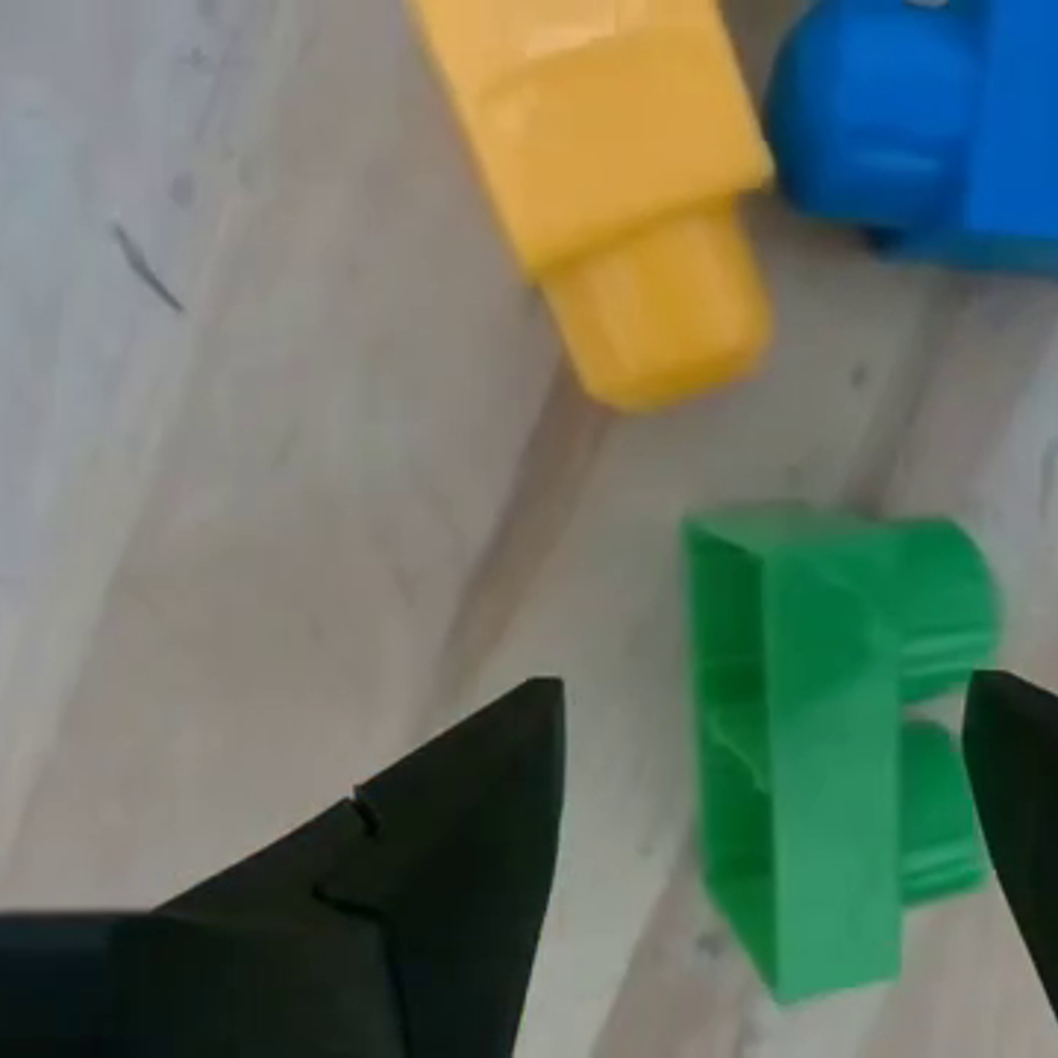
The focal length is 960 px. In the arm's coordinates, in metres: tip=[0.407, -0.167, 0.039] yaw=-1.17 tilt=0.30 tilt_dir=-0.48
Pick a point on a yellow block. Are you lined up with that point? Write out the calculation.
Yellow block: at (606, 177)
Where the gripper would land: (697, 638)
Offset right in the image ≈ -0.015 m
Offset up in the image ≈ 0.059 m
Image right, in the arm's axes = (cos(yaw), sin(yaw)) = (cos(-1.17), sin(-1.17)) = (0.390, -0.921)
Image up, in the arm's axes = (-sin(yaw), cos(yaw)) = (0.921, 0.390)
Move = offset right * image right + offset up * image up = -0.015 * (0.390, -0.921) + 0.059 * (0.921, 0.390) = (0.048, 0.037) m
Goal = tip + move = (0.407, -0.167) + (0.048, 0.037) = (0.455, -0.130) m
Length of the move = sqrt(0.048^2 + 0.037^2) = 0.061 m
Lined up (within 0.02 m)? 0.061 >= 0.02, so no
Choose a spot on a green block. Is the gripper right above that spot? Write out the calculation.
Green block: at (821, 733)
Where the gripper would land: (697, 638)
Offset right in the image ≈ 0.011 m
Offset up in the image ≈ -0.008 m
Image right, in the arm's axes = (cos(yaw), sin(yaw)) = (cos(-1.17), sin(-1.17)) = (0.390, -0.921)
Image up, in the arm's axes = (-sin(yaw), cos(yaw)) = (0.921, 0.390)
Move = offset right * image right + offset up * image up = 0.011 * (0.390, -0.921) + (-0.008) * (0.921, 0.390) = (-0.003, -0.013) m
Goal = tip + move = (0.407, -0.167) + (-0.003, -0.013) = (0.404, -0.180) m
Length of the move = sqrt((-0.003)^2 + (-0.013)^2) = 0.013 m
Lined up (within 0.02 m)? 0.013 < 0.02, so yes
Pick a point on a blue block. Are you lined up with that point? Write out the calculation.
Blue block: at (1053, 133)
Where the gripper would land: (697, 638)
Offset right in the image ≈ 0.038 m
Offset up in the image ≈ 0.066 m
Image right, in the arm's axes = (cos(yaw), sin(yaw)) = (cos(-1.17), sin(-1.17)) = (0.390, -0.921)
Image up, in the arm's axes = (-sin(yaw), cos(yaw)) = (0.921, 0.390)
Move = offset right * image right + offset up * image up = 0.038 * (0.390, -0.921) + 0.066 * (0.921, 0.390) = (0.076, -0.009) m
Goal = tip + move = (0.407, -0.167) + (0.076, -0.009) = (0.483, -0.176) m
Length of the move = sqrt(0.076^2 + (-0.009)^2) = 0.077 m
Lined up (within 0.02 m)? 0.077 >= 0.02, so no
